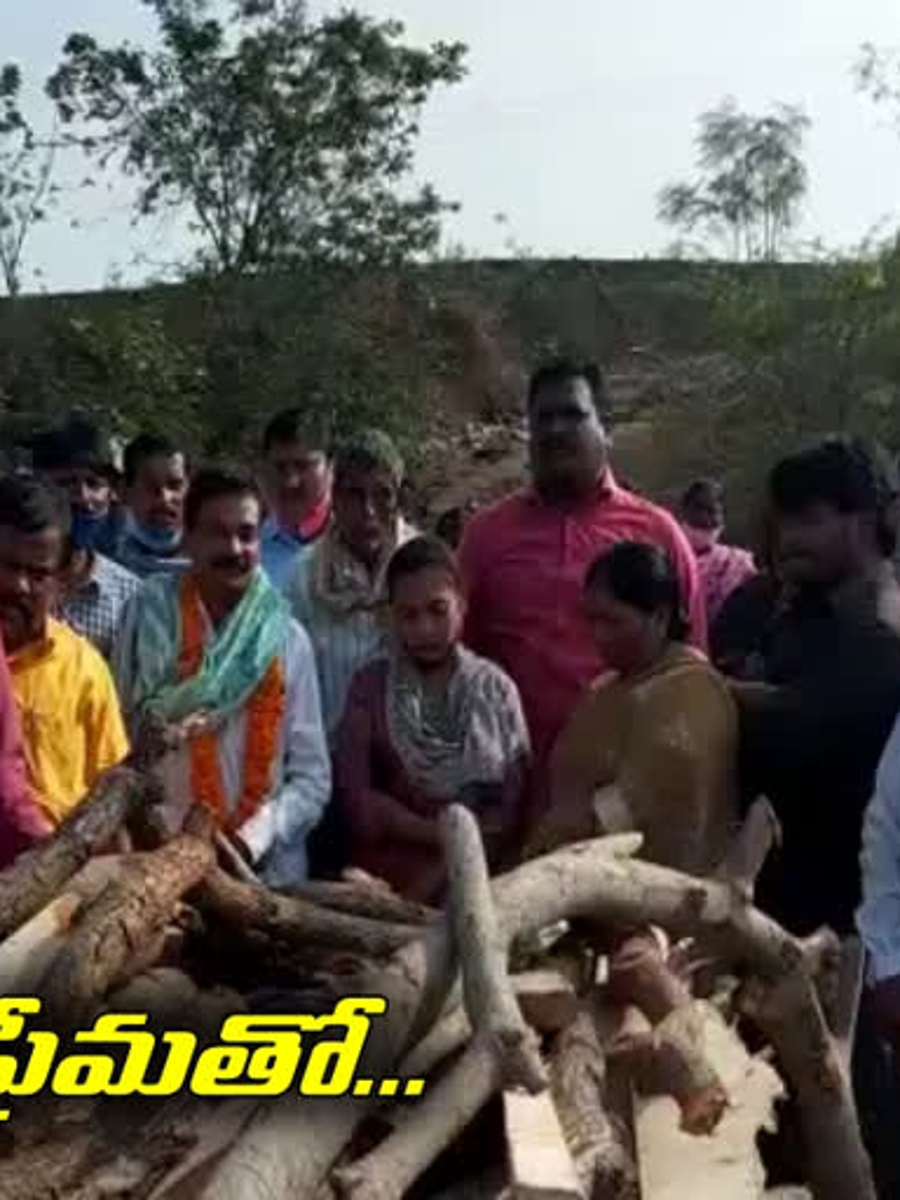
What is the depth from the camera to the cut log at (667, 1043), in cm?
304.7
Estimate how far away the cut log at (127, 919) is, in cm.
282.0
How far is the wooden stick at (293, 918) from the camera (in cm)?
322.7
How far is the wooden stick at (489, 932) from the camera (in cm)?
274.6
